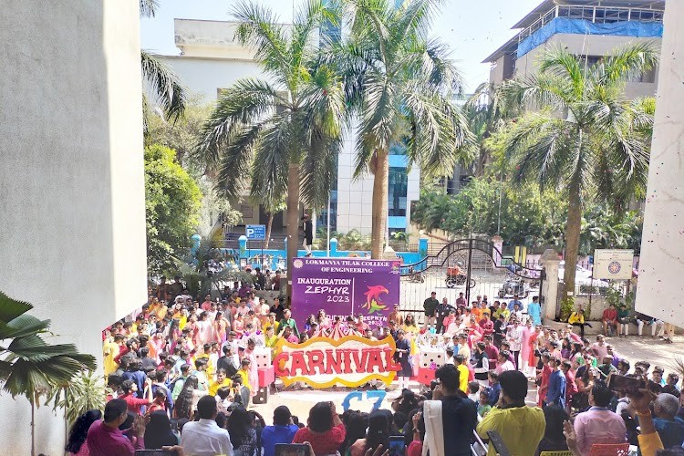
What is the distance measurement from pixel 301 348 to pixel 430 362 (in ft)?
8.11

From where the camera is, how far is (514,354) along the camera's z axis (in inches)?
496

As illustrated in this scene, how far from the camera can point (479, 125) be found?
1650 inches

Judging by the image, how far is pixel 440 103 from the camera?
54.3 feet

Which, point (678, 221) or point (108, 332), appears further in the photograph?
point (108, 332)

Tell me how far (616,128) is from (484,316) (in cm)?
615

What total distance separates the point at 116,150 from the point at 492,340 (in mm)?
8852

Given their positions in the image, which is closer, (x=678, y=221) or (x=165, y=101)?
(x=678, y=221)

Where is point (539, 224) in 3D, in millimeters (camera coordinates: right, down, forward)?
(10606, -171, 31078)

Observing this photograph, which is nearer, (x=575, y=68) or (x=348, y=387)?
(x=348, y=387)

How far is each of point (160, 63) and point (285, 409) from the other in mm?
11802

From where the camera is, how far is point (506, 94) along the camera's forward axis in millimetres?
17000

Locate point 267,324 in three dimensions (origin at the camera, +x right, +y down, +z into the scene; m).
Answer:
(-1.54, 1.99, 11.98)

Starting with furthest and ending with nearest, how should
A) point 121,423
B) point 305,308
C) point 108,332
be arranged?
point 305,308, point 108,332, point 121,423

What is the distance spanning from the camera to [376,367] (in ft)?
36.8

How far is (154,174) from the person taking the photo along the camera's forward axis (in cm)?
1667

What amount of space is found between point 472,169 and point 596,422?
40.3 m

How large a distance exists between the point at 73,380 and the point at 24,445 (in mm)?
880

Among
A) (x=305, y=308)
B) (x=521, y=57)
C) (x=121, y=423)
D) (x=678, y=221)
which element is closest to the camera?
(x=121, y=423)

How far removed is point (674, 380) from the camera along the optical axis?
826 centimetres

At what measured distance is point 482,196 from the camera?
33875mm

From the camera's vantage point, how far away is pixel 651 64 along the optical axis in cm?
1684

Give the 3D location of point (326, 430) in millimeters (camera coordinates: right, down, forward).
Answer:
(-149, 1889, 5387)
